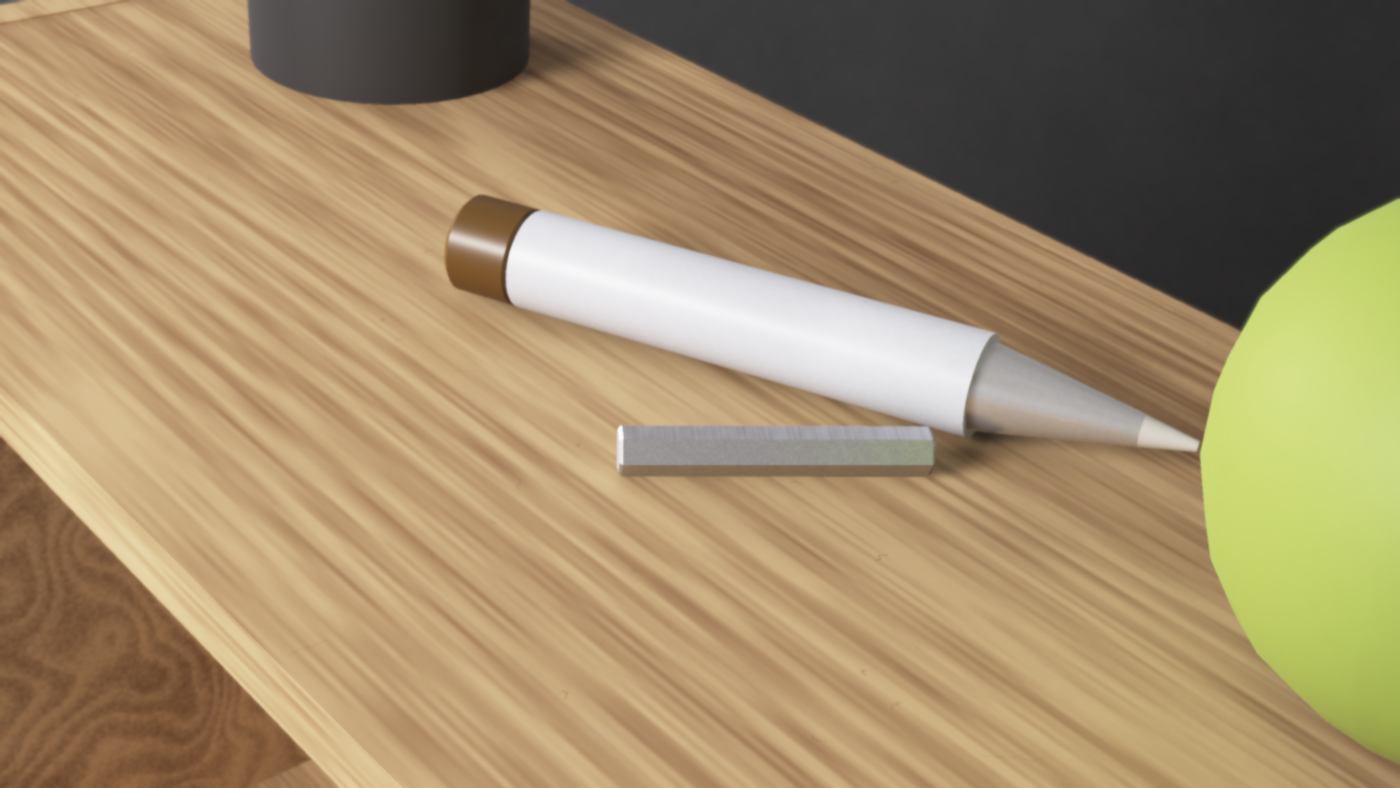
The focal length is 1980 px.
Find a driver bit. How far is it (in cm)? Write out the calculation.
Position in the image: (775, 451)
Endpoints: (617, 451), (934, 451)
Size in the image = 934 − 617 = 317 px
Physical size ≈ 4.7 cm
Distance from the camera = focal length × physical size ÷ size in the image = 1980 × 4.7 ÷ 317 = 29.4 cm
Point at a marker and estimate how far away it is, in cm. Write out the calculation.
Position in the image: (781, 329)
Endpoints: (809, 391), (836, 290)
Size in the image = √((836 − 809)² + (391 − 290)²) = 105 px
Physical size ≈ 1.6 cm
Distance from the camera = focal length × physical size ÷ size in the image = 1980 × 1.6 ÷ 105 = 30.2 cm
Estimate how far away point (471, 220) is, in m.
0.33
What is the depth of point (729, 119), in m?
0.41
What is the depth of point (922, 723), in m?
0.25
